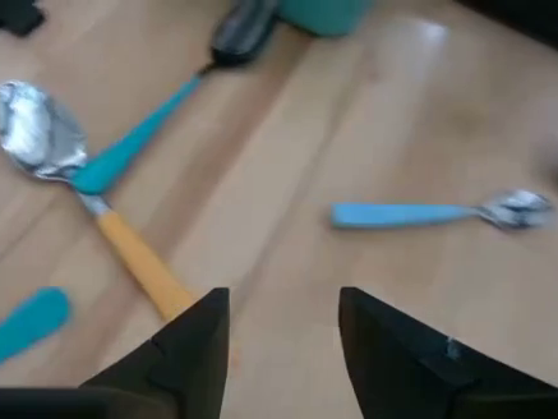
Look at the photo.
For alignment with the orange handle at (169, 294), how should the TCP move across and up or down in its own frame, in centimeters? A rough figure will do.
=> left 5, down 5
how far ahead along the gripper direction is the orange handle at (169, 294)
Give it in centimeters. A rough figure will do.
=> 9
